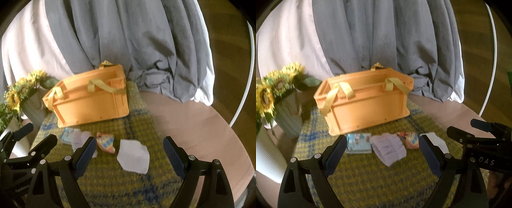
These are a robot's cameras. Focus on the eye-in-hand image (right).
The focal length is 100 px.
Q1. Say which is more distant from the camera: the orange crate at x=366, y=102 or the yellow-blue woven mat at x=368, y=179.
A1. The orange crate

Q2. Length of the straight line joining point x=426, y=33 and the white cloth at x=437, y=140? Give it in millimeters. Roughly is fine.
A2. About 429 mm

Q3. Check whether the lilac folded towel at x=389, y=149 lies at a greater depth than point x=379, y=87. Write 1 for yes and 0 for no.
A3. 0

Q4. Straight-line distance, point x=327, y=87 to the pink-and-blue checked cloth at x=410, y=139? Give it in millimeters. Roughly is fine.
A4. About 325 mm

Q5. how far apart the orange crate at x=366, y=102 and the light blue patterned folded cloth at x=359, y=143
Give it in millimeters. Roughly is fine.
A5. About 111 mm

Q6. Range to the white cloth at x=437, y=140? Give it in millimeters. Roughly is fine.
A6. About 233 mm

